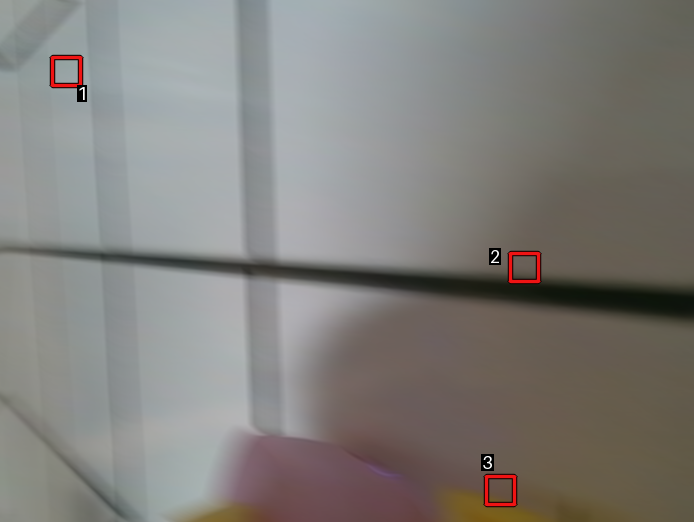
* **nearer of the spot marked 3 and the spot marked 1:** The spot marked 3.
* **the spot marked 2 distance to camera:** 9 centimeters.
